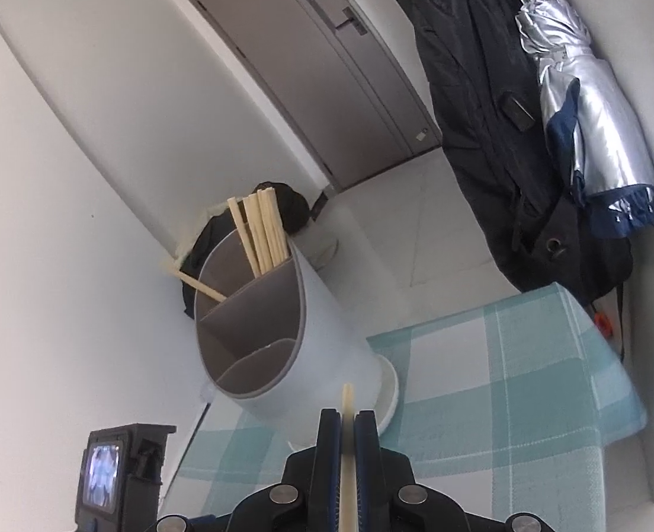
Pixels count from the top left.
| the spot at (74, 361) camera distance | 0.889 meters. |
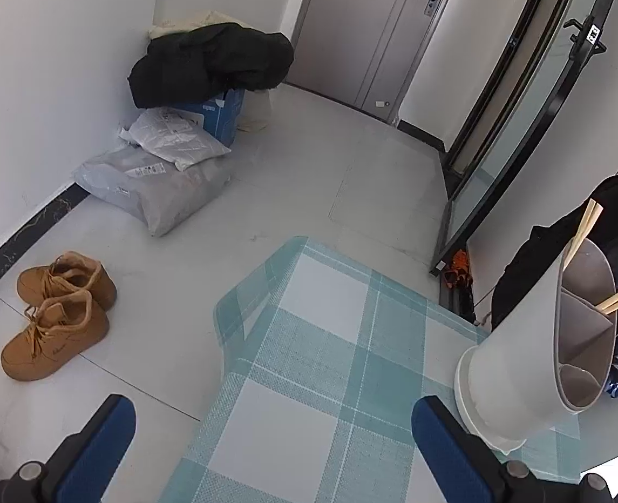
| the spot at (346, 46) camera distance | 1.975 meters. |
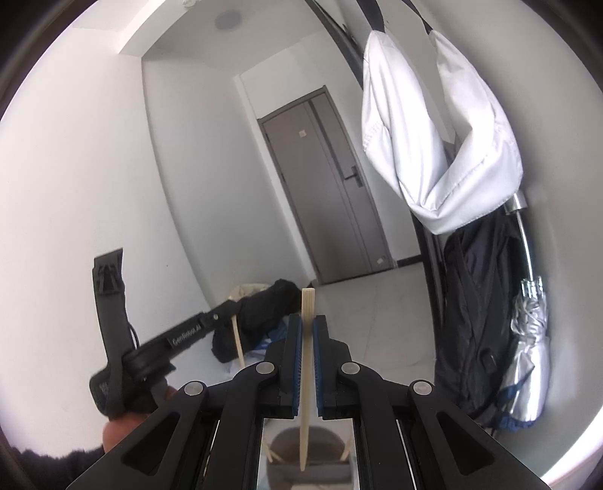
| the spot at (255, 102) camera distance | 2.162 meters. |
